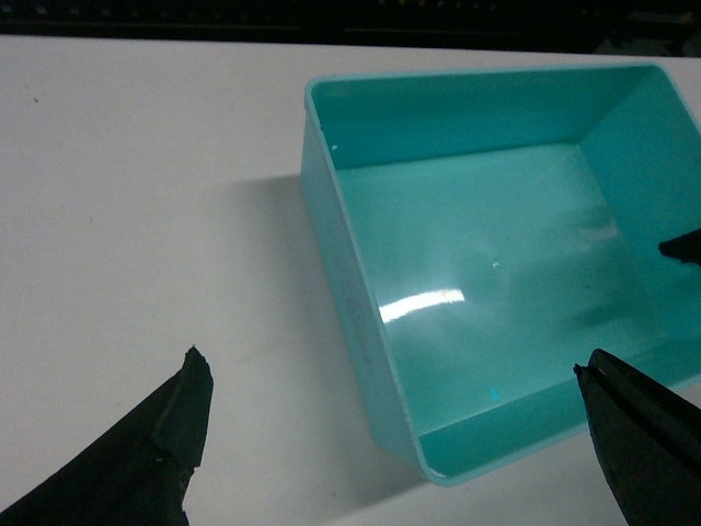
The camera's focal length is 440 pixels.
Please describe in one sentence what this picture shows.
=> An empty teal, open-topped rectangular container rests on a white surface, with dark gripper fingers visible at the lower edges of the view.
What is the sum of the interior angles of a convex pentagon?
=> The interior angles of a convex pentagon sum to 540 degrees.
Now determine: the white table seen at <133, 219> or pixel <95, 384>, which is farther from the camera? Use a full sentence.
=> Of the pair the white table seen at <133, 219> and pixel <95, 384>, the one farther out is the white table seen at <133, 219>.
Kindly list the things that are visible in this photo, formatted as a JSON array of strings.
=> ["teal open-topped container", "white surface", "dark gripper fingers", "dark pointed object at the right edge", "black strip along the top edge"]
